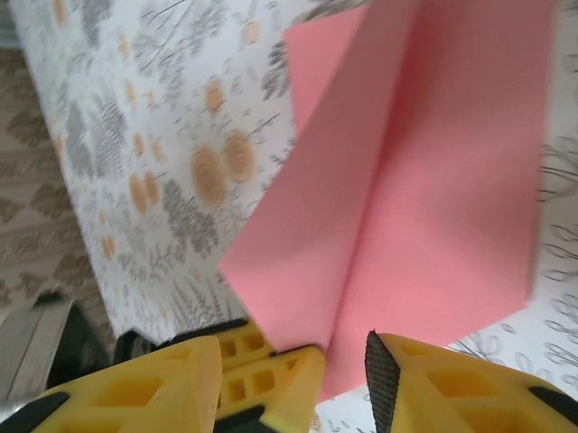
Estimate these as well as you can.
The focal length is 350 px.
### The pink sheet near (438, 263): still ahead of the fingertips after they advance 15 millimetres in the direction they face? (Y/N)
Y

### Find the gripper displacement, left-right and up-down in the camera view, that aligns it with the pink sheet near (438, 263). Roughly is fine.
right 51 millimetres, up 4 millimetres

